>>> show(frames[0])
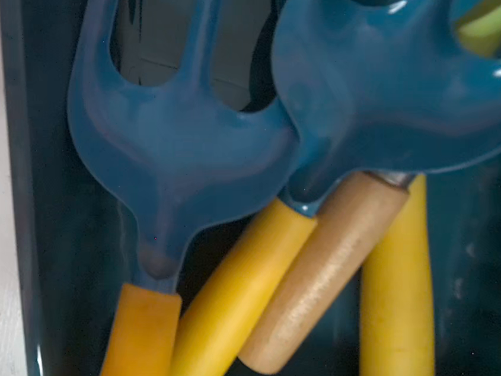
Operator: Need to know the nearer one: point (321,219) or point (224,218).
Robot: Point (224,218)
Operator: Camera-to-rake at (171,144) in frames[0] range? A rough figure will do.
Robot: 12 cm
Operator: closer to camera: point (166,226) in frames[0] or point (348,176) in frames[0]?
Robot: Point (166,226) in frames[0]
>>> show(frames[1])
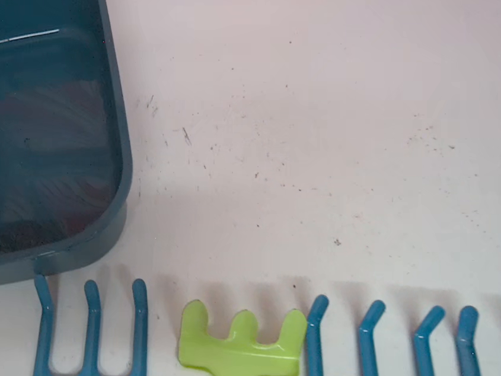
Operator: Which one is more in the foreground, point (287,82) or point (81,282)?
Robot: Point (81,282)
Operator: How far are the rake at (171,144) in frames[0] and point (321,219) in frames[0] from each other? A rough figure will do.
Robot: 6 cm
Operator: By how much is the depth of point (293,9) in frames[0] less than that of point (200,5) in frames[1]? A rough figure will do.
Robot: 27 cm
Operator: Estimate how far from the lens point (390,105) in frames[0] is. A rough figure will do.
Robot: 13 cm
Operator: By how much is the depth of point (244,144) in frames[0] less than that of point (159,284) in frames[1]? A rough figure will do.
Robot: 14 cm
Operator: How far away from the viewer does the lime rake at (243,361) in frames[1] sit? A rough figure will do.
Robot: 24 cm
